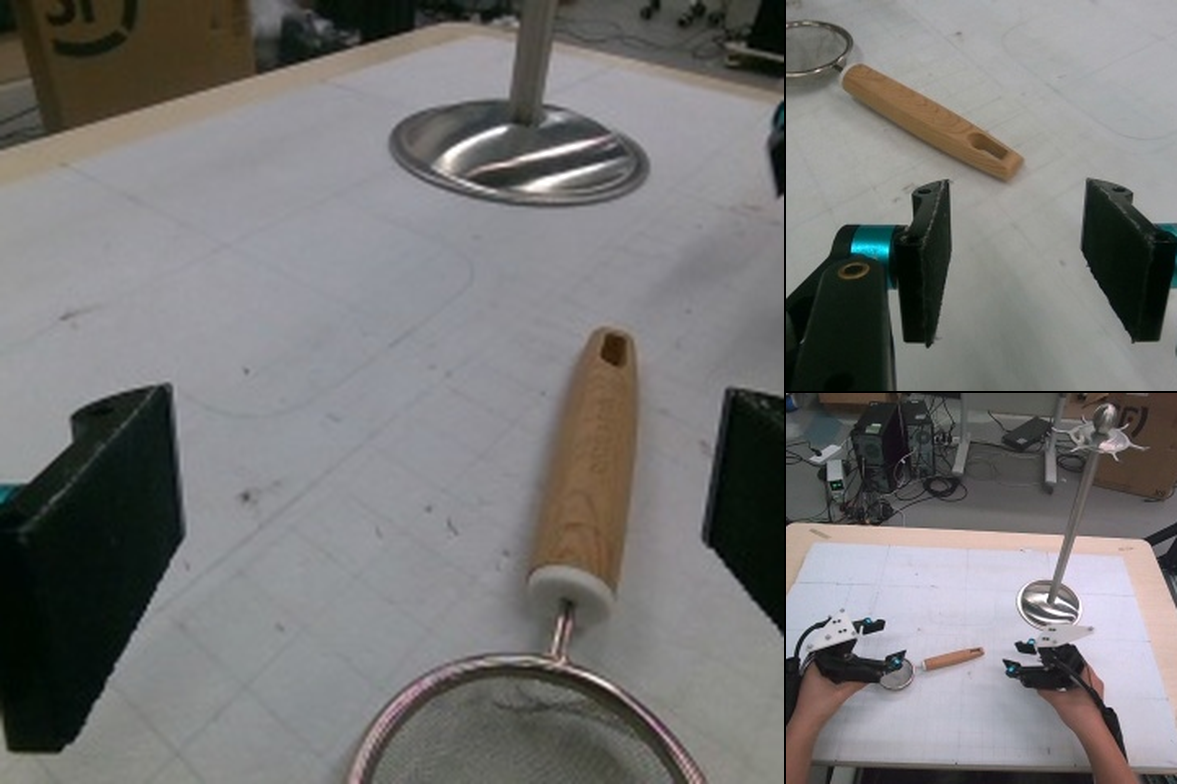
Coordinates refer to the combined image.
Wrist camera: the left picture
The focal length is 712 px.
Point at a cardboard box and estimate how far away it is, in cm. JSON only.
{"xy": [132, 56], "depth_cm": 166.8}
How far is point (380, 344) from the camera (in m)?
0.27
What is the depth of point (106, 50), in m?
1.63
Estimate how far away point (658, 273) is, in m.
0.31
